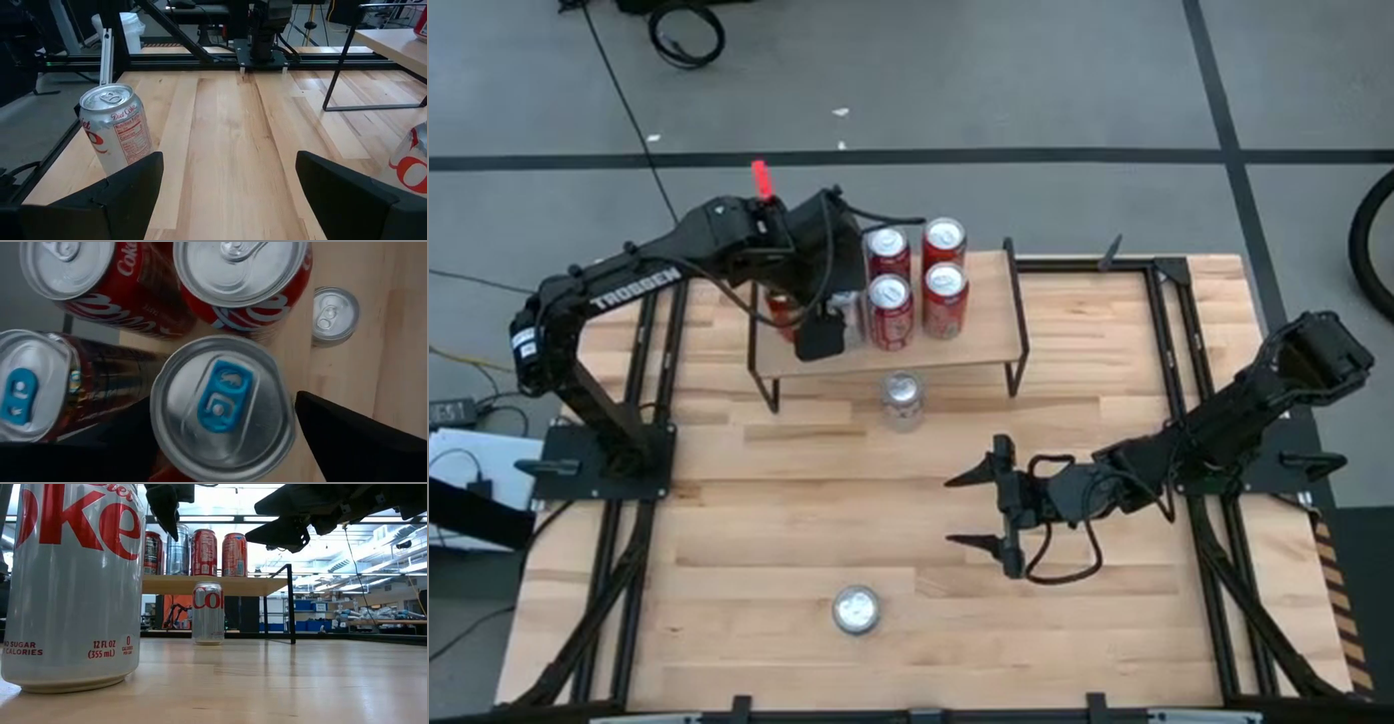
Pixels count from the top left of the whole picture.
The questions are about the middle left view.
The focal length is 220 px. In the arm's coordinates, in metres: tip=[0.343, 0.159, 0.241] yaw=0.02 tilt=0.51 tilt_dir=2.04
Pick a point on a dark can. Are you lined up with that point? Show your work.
Dark can: at (40, 386)
Where the gripper would land: (234, 401)
Gap right in the image ≈ -0.073 m
Gap up in the image ≈ 0.008 m
Image right, in the arm's axes = (cos(yaw), sin(yaw)) = (cos(0.02), sin(0.02)) = (1.000, 0.020)
Image up, in the arm's axes = (-sin(yaw), cos(yaw)) = (-0.020, 1.000)
Move = gap right × image right + gap up × image up = -0.073 × (1.000, 0.020) + 0.008 × (-0.020, 1.000) = (-0.073, 0.007) m
Goal = tip + move = (0.343, 0.159) + (-0.073, 0.007) = (0.270, 0.166) m
Distance to move = √((-0.073)² + 0.007²) = 0.073 m
Lined up (within 0.02 m)? 0.073 ≥ 0.02, so no
